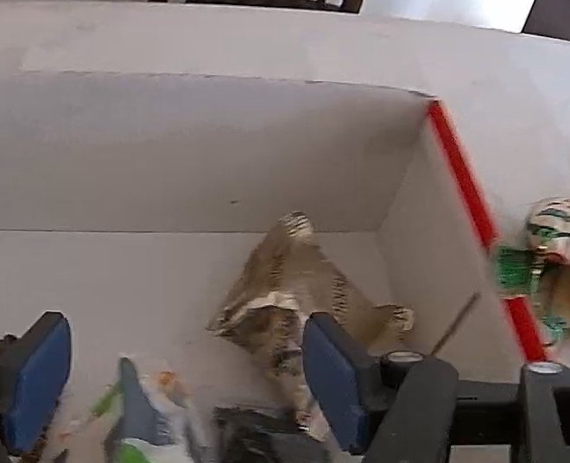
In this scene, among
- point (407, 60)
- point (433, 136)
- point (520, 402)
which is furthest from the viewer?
point (407, 60)

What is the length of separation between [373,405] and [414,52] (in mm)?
498

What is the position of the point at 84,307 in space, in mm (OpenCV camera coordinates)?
(-105, 41, 328)

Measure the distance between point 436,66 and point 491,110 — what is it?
0.064 metres

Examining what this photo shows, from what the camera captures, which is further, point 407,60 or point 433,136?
point 407,60

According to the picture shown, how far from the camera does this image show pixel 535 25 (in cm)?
238.0

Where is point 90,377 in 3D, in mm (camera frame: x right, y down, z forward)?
(-94, 74, 305)

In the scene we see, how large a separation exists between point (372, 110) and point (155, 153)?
11.3 centimetres

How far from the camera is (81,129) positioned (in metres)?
0.305

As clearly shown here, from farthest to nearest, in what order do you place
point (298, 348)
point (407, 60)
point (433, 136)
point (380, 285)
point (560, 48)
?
1. point (560, 48)
2. point (407, 60)
3. point (380, 285)
4. point (433, 136)
5. point (298, 348)

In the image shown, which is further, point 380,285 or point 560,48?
point 560,48

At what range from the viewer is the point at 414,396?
9.2cm

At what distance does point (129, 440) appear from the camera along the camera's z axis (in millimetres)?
199

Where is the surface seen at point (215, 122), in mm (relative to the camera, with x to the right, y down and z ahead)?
(-34, -54, 316)

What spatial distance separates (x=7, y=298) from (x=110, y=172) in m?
0.088

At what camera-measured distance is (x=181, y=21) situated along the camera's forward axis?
0.514 metres

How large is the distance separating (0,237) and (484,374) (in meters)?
0.265

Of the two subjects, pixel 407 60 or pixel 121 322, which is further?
pixel 407 60

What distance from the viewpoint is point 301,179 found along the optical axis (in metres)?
0.354

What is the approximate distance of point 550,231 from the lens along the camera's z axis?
0.369 m

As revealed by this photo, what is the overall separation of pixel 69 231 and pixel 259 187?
111 millimetres

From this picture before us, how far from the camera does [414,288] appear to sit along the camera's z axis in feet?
1.137

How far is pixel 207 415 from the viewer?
306mm
